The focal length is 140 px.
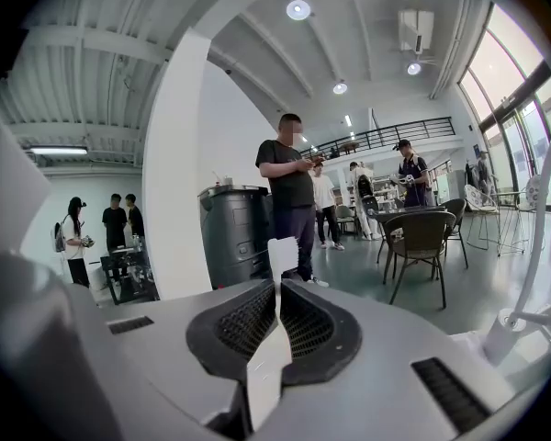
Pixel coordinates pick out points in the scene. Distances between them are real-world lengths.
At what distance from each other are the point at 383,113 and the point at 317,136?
3.193 m

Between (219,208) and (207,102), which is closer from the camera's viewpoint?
(219,208)

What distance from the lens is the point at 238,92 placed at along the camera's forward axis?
1911 mm

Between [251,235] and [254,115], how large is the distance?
95.77 inches

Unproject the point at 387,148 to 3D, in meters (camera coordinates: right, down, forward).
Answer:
(3.856, -2.453, 3.624)

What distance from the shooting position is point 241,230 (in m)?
1.012

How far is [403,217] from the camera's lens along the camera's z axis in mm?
673

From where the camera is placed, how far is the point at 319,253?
2346 millimetres

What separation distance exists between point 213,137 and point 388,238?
2.037m

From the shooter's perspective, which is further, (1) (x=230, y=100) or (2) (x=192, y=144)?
(1) (x=230, y=100)

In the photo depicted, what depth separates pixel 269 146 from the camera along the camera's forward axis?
37.45 inches

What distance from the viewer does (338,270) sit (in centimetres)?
154.3

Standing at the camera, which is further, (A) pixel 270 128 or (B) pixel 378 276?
(A) pixel 270 128

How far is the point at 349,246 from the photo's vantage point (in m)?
2.339

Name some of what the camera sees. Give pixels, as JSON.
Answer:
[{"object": "white plastic toothbrush", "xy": [283, 254]}]

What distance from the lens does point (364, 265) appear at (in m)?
1.504

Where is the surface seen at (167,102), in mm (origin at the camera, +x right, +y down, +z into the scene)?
(-544, -579, 449)

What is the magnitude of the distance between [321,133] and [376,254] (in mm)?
6310
